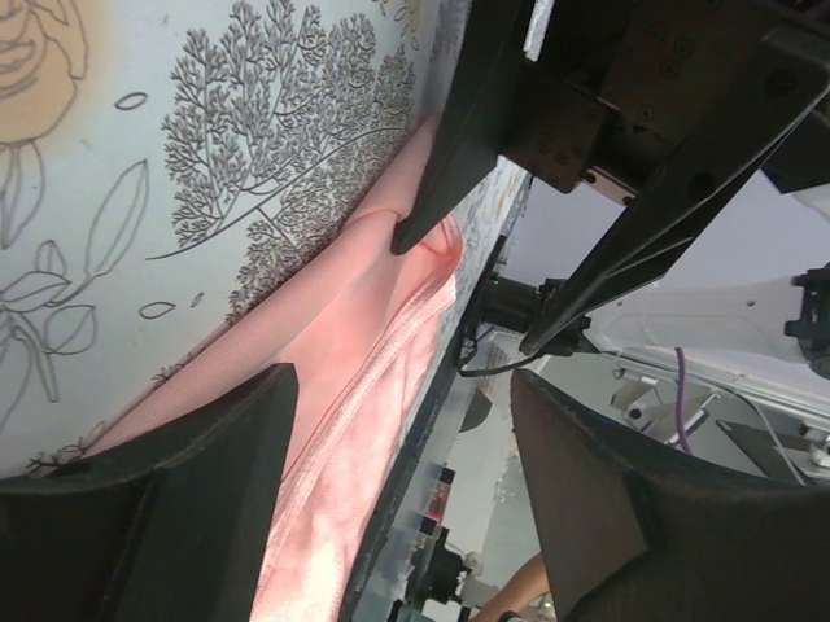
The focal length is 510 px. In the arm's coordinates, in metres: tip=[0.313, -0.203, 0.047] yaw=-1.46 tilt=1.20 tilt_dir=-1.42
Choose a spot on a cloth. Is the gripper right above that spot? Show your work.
Cloth: pixel (353, 320)
Spot straight below the gripper: (302, 345)
Gap right in the picture ≈ 0.028 m
Gap up in the picture ≈ -0.018 m, ignoring height (the point only appears above the landing spot because of the viewpoint)
Picture right, in the arm's axes = (cos(yaw), sin(yaw)) = (cos(-1.46), sin(-1.46)) = (0.111, -0.994)
Picture up, in the arm's axes = (-sin(yaw), cos(yaw)) = (0.994, 0.111)
Move = gap right × picture right + gap up × picture up = 0.028 × (0.111, -0.994) + (-0.018) × (0.994, 0.111) = (-0.015, -0.030) m
Target = tip + move = (0.313, -0.203) + (-0.015, -0.030) = (0.298, -0.233) m
Length of the move = √((-0.015)² + (-0.030)²) = 0.034 m
Lined up (within 0.02 m)? 0.034 ≥ 0.02, so no
